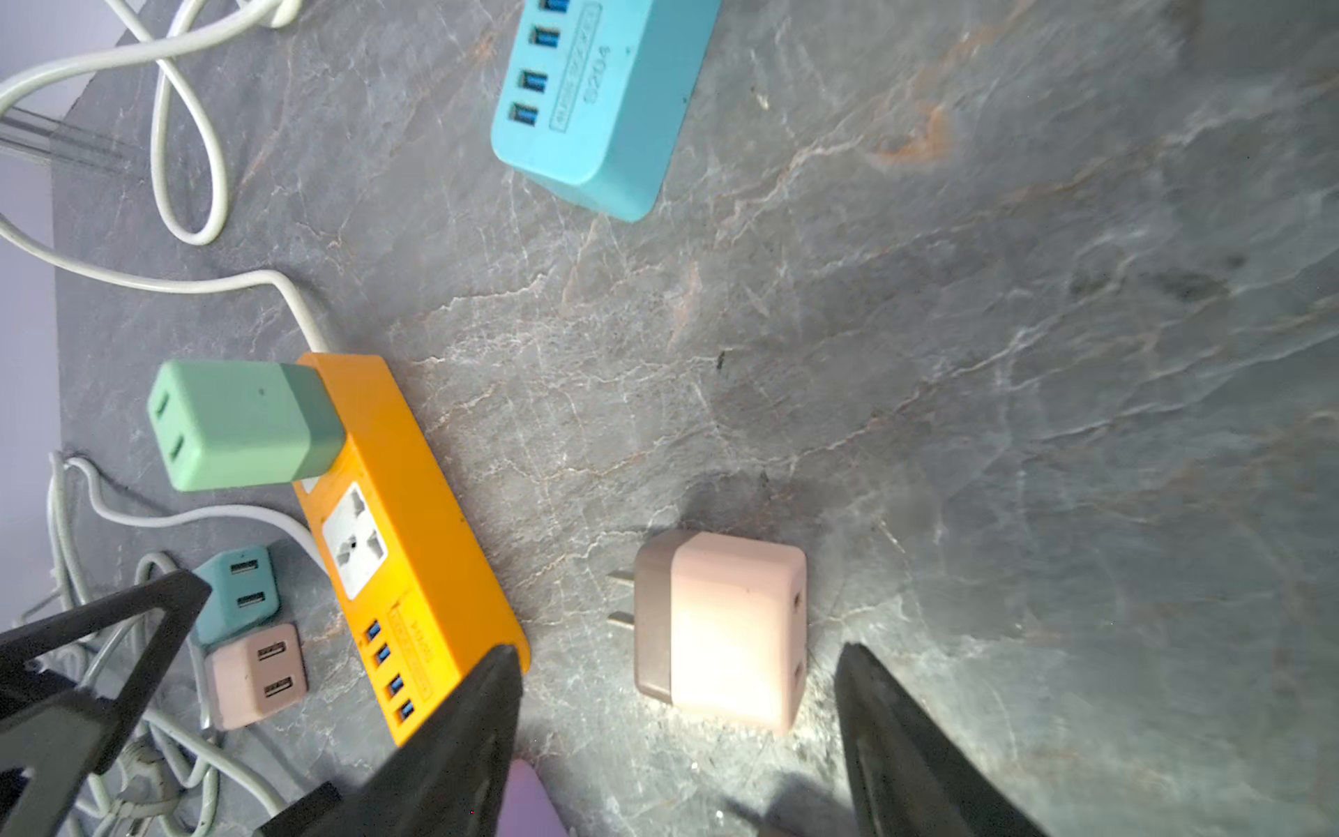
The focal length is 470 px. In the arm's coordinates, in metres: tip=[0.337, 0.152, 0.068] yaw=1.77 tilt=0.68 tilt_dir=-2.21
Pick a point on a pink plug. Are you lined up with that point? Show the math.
Pink plug: at (724, 630)
Spot straight below the gripper: (726, 614)
Gap right in the picture ~ -0.001 m
Gap up in the picture ~ -0.004 m
Picture right, in the arm's axes = (cos(yaw), sin(yaw)) = (cos(1.77), sin(1.77)) = (-0.198, 0.980)
Picture up, in the arm's axes = (-sin(yaw), cos(yaw)) = (-0.980, -0.198)
Move = gap right * picture right + gap up * picture up = -0.001 * (-0.198, 0.980) + (-0.004) * (-0.980, -0.198) = (0.004, 0.000) m
Target = tip + move = (0.337, 0.152) + (0.004, 0.000) = (0.341, 0.152) m
Distance to move = sqrt(0.004**2 + 0.000**2) = 0.004 m
Lined up (within 0.02 m)? 0.004 < 0.02, so yes
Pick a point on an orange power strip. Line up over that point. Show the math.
Orange power strip: at (434, 522)
Spot straight below the gripper: (726, 614)
Gap right in the picture ~ -0.132 m
Gap up in the picture ~ 0.007 m
Picture right, in the arm's axes = (cos(yaw), sin(yaw)) = (cos(1.77), sin(1.77)) = (-0.198, 0.980)
Picture up, in the arm's axes = (-sin(yaw), cos(yaw)) = (-0.980, -0.198)
Move = gap right * picture right + gap up * picture up = -0.132 * (-0.198, 0.980) + 0.007 * (-0.980, -0.198) = (0.019, -0.131) m
Target = tip + move = (0.337, 0.152) + (0.019, -0.131) = (0.356, 0.021) m
Distance to move = sqrt(0.019**2 + (-0.131)**2) = 0.132 m
Already lined up (within 0.02 m)? 0.132 >= 0.02, so no
